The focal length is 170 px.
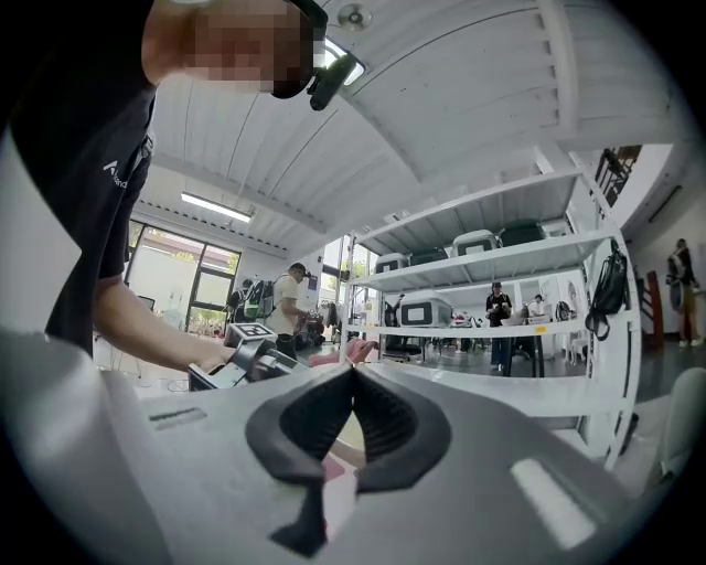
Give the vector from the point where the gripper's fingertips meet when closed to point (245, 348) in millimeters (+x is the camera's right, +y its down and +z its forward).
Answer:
(-161, 53, 115)

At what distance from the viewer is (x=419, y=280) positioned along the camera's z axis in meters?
1.48

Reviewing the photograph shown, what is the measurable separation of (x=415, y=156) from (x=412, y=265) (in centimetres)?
150.4

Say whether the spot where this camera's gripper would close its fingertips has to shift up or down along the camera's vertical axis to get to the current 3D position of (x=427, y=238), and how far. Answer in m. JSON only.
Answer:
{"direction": "up", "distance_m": 0.475}

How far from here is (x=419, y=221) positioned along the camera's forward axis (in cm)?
134.2

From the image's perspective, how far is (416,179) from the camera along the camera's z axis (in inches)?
74.40

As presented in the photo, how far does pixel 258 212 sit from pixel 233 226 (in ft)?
4.01

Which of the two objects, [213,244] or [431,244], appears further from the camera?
[213,244]

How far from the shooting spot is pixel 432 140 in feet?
4.96

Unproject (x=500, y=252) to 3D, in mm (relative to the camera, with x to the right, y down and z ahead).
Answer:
(855, -163, 782)

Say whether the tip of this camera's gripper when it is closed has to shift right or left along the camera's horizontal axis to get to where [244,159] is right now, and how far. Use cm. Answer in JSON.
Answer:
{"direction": "left", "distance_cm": 157.7}

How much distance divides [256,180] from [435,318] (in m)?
3.09

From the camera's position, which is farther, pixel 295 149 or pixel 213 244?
pixel 213 244

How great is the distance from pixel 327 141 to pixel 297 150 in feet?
1.40

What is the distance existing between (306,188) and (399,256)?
201.9 centimetres

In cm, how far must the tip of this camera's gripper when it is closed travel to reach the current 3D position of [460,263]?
109.7

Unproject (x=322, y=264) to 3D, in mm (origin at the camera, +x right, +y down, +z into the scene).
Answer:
(-1085, -548, 5721)

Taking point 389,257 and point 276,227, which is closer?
point 389,257

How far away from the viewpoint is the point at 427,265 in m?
1.11

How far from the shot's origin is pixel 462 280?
1.40 meters

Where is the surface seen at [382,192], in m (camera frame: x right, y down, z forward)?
(0.454, -1.399, 2.467)

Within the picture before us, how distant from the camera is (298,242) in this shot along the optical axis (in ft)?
14.44

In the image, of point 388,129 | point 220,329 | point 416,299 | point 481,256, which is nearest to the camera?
point 481,256

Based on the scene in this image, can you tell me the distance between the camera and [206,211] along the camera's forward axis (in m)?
2.98

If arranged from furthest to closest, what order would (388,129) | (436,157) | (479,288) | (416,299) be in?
1. (479,288)
2. (436,157)
3. (388,129)
4. (416,299)

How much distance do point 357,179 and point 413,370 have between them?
2561mm

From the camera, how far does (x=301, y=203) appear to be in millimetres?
2863
